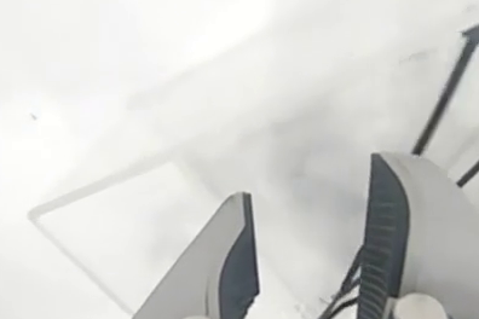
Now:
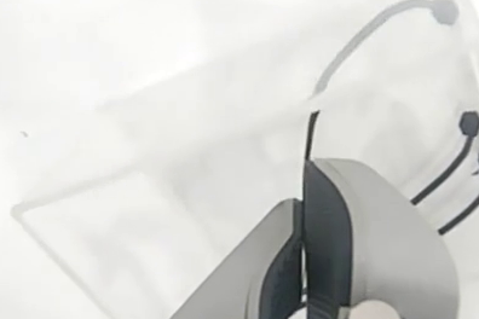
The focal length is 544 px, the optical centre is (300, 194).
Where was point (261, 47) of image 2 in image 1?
[290, 23]
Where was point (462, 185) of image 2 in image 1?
out of view
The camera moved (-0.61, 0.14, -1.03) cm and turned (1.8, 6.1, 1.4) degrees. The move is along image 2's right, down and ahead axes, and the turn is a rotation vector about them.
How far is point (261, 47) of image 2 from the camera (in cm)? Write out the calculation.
Same point in image 1: (290, 23)
Lens distortion: small
Corrected for the turn = (290, 23) rotated by (-1.8, -6.1, -1.4) degrees = (228, 41)
Shift in x = 228 - 261 = -33 px
Pixels from centre = 228 - 300 = -72 px
Depth = (focal length · move right - pixels from centre · move ahead) / shift = (544 · (-0.61) - (-72) · (-1.03)) / (-33) = (-331.84 - 74.16) / (-33) = -406 / (-33) = 12.3 cm
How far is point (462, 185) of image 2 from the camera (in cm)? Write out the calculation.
Same point in image 1: out of view, so can't triangulate
Estimated depth ≈ 13.6 cm
